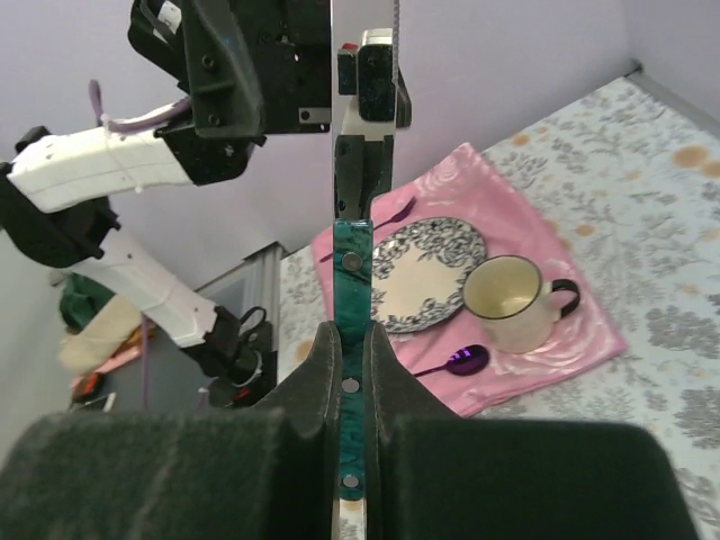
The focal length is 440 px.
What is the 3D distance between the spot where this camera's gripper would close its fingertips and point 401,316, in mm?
495

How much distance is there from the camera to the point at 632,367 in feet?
1.488

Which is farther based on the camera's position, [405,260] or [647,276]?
[405,260]

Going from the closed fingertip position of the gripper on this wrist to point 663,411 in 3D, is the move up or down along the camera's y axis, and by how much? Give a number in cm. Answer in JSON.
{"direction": "down", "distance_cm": 11.1}

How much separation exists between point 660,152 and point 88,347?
1158 millimetres

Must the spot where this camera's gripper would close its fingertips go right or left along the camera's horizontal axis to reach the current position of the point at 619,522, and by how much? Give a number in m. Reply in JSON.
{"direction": "right", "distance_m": 0.019}

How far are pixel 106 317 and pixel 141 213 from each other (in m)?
0.291

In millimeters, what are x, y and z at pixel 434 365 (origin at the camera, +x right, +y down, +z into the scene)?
(95, 116, 567)

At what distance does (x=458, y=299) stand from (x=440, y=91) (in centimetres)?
37.7

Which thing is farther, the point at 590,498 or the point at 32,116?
the point at 32,116

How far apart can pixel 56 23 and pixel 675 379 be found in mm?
882

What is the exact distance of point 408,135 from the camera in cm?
80.1

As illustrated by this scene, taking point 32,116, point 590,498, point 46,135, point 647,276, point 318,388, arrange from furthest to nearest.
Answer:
1. point 32,116
2. point 647,276
3. point 46,135
4. point 318,388
5. point 590,498

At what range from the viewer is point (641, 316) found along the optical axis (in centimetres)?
47.9

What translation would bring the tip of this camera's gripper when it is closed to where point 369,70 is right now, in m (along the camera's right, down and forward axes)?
(0.004, -0.072, -0.036)

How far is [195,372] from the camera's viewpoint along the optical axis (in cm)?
83.9

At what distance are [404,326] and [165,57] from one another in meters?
0.433

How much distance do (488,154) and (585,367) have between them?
44.4 centimetres

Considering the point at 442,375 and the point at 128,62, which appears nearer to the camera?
the point at 442,375

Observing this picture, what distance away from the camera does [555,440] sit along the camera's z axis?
0.107ft

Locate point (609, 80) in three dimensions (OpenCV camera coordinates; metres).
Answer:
(0.435, -0.340, 0.764)

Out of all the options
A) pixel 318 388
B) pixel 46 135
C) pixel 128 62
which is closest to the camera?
pixel 318 388

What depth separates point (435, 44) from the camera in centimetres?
69.7

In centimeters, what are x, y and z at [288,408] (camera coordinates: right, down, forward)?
(-1.3, 2.4, 7.7)

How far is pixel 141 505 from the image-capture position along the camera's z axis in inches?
1.18

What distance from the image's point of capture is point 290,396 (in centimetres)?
8.4

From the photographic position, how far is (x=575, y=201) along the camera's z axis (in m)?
0.620
